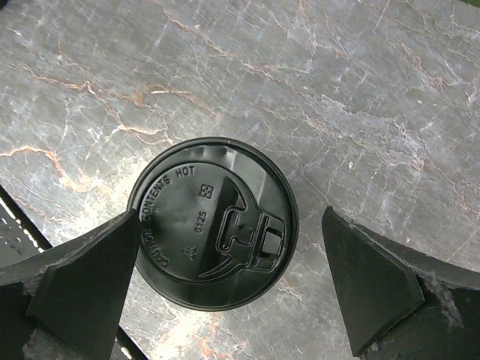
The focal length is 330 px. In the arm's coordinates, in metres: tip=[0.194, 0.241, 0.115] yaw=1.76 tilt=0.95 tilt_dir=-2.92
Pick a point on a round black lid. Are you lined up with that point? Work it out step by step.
Round black lid: at (212, 199)
Where the gripper would land if lowered vertically: (231, 216)
Offset right in the image ≈ -0.010 m
Offset up in the image ≈ 0.008 m
Image right, in the arm's axes = (cos(yaw), sin(yaw)) = (cos(1.76), sin(1.76)) = (-0.188, 0.982)
Image up, in the arm's axes = (-sin(yaw), cos(yaw)) = (-0.982, -0.188)
Move = offset right × image right + offset up × image up = -0.010 × (-0.188, 0.982) + 0.008 × (-0.982, -0.188) = (-0.006, -0.011) m
Goal = tip + move = (0.194, 0.241) + (-0.006, -0.011) = (0.188, 0.230) m
Length of the move = √((-0.006)² + (-0.011)²) = 0.013 m
Lined up (within 0.02 m)? 0.013 < 0.02, so yes
